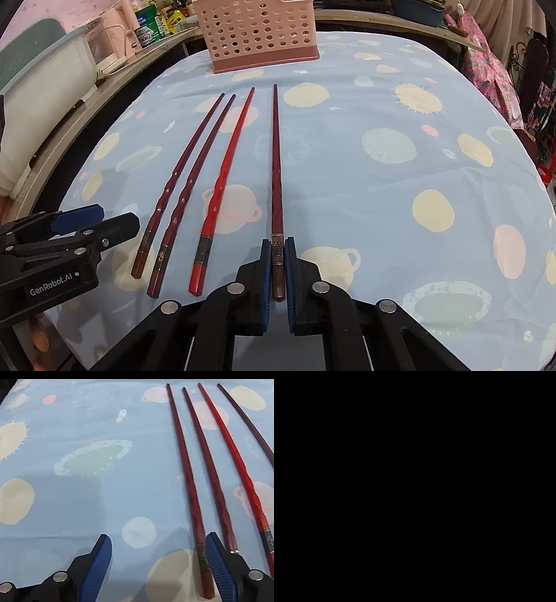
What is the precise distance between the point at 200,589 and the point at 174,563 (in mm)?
27

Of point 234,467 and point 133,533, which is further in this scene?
point 234,467

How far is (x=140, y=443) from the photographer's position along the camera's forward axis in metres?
0.186

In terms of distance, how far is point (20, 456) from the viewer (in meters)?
0.188

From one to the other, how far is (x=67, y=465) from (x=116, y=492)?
5.7 cm

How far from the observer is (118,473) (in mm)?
170

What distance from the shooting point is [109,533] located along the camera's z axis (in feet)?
0.478

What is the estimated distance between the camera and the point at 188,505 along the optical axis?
0.502 feet

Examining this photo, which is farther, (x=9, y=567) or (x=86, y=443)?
(x=86, y=443)

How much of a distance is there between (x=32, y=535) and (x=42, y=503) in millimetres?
29

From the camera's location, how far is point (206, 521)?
146mm

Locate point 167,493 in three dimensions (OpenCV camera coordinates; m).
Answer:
(0.024, 0.003, 0.159)

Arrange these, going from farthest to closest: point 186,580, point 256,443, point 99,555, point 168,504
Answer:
1. point 256,443
2. point 168,504
3. point 186,580
4. point 99,555

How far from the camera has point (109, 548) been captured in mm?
122

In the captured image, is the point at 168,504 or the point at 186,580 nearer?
the point at 186,580

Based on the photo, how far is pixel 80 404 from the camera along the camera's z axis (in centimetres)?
22.2

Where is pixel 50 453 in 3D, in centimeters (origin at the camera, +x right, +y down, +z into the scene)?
(-8.8, -3.6, 18.6)

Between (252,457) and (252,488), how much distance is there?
1.51 inches

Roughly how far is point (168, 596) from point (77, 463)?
0.135 metres

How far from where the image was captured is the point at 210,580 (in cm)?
12.3

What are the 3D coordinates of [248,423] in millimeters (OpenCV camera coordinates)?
(126, -77, 193)

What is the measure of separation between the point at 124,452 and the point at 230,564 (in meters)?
0.134

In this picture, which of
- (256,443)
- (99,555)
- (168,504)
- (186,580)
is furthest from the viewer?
(256,443)
